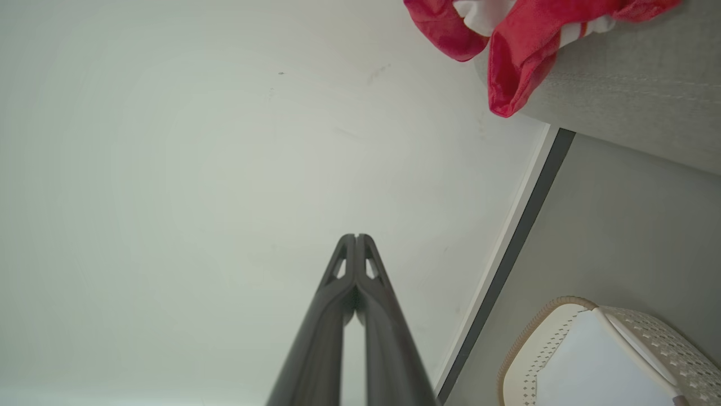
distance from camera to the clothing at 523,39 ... 6.4 inches
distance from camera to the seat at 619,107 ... 7.0 inches
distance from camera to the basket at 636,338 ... 11.9 inches
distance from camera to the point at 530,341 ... 17.6 inches
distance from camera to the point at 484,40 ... 9.3 inches
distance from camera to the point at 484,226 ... 25.1 inches
